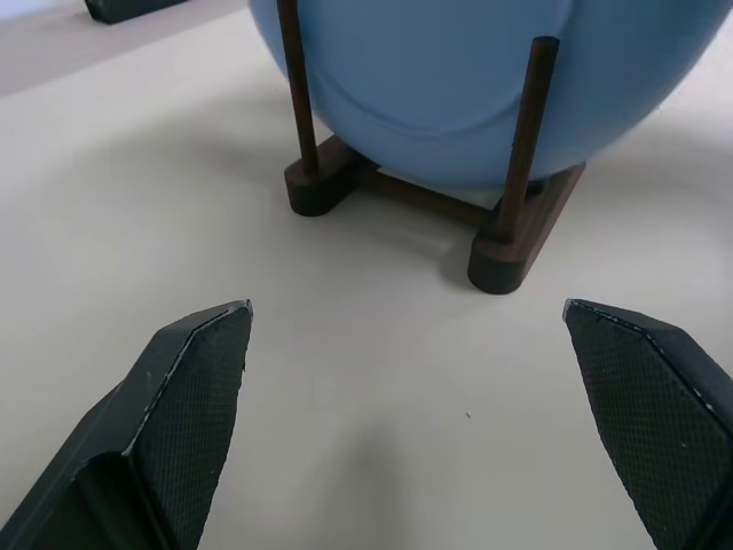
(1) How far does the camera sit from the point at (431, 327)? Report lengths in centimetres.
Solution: 18cm
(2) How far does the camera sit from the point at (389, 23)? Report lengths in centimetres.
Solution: 16cm
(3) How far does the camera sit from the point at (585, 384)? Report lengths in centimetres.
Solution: 10cm
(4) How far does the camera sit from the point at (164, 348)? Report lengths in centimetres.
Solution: 7cm
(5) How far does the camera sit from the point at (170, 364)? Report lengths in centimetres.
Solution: 7cm
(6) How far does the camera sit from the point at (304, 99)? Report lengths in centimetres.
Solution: 20cm
